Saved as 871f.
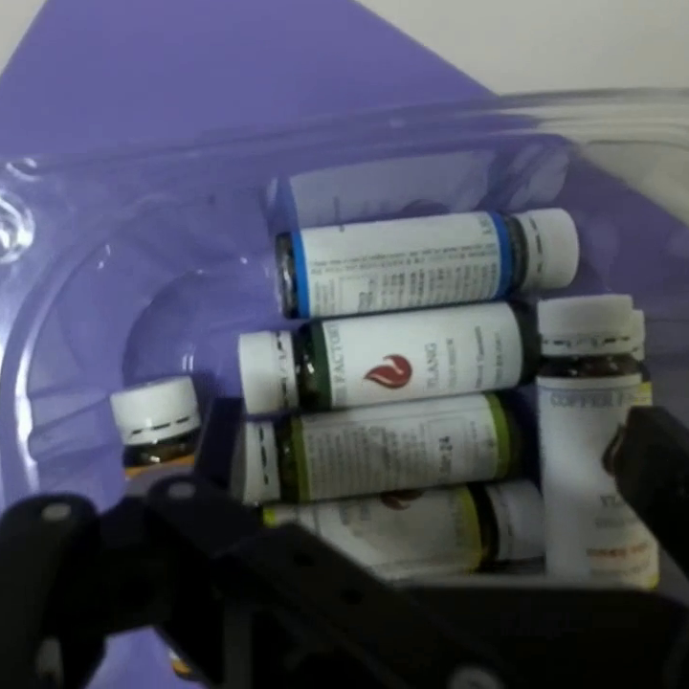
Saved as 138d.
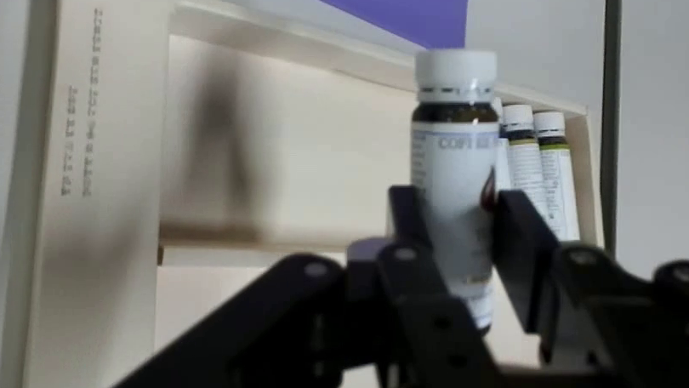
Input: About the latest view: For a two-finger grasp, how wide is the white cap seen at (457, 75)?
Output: 1.4 cm
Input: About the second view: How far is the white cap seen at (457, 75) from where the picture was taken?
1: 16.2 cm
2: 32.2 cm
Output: 1
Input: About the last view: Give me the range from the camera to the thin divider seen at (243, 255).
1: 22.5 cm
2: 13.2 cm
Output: 1
